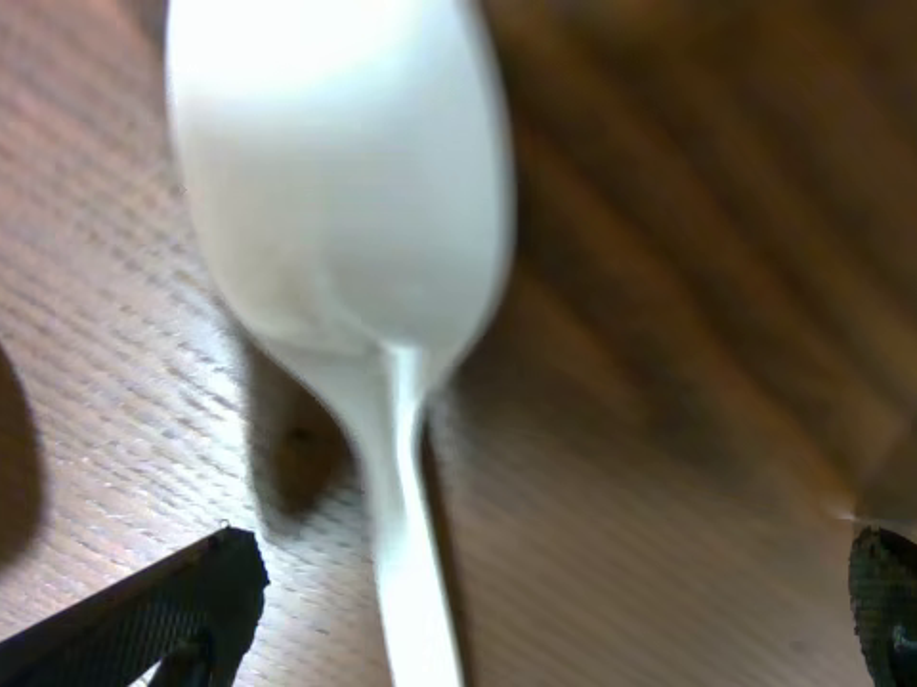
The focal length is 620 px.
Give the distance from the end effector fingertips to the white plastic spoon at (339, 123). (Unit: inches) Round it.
That's about 3in.
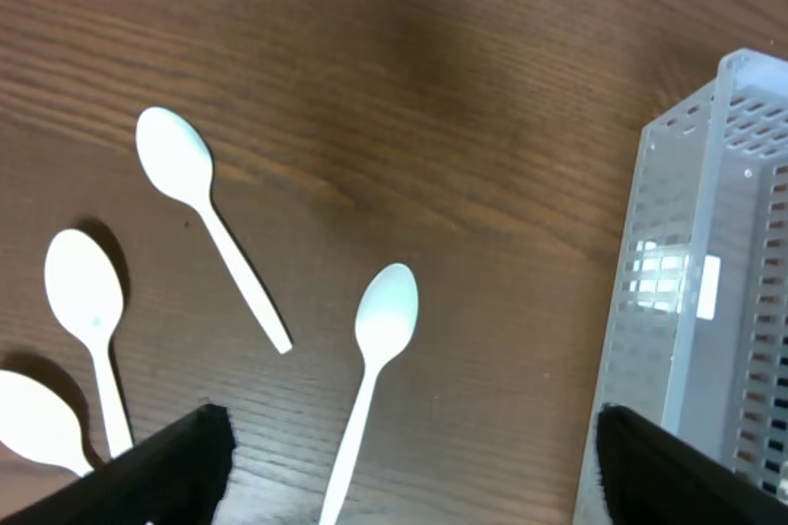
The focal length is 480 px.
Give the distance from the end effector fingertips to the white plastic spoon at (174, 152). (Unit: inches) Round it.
That's about 10in.
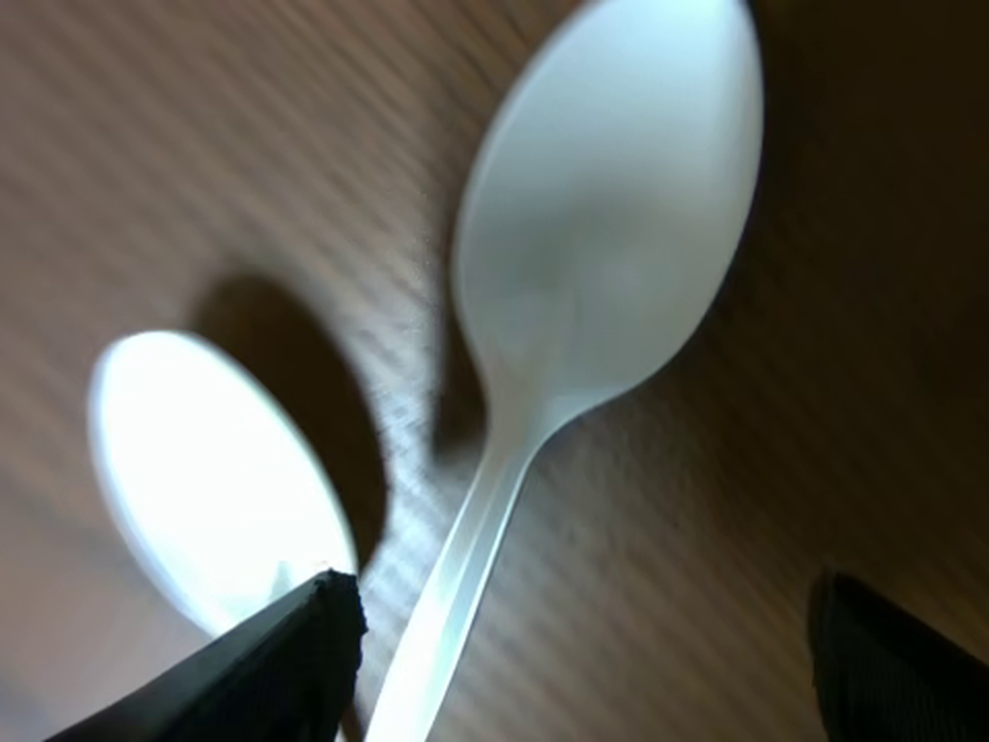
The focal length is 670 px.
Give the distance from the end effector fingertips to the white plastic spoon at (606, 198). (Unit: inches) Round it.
That's about 2in.
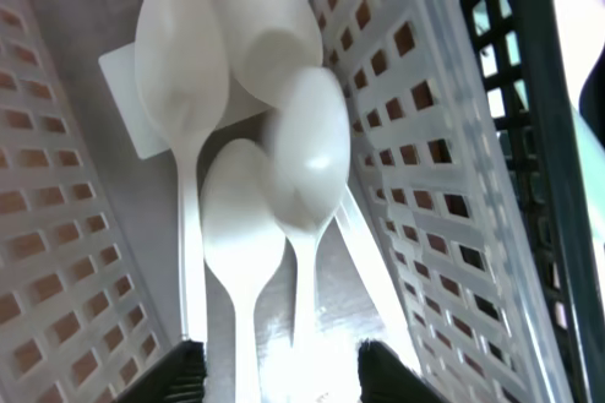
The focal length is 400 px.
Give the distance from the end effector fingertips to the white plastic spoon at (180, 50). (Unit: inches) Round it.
That's about 5in.
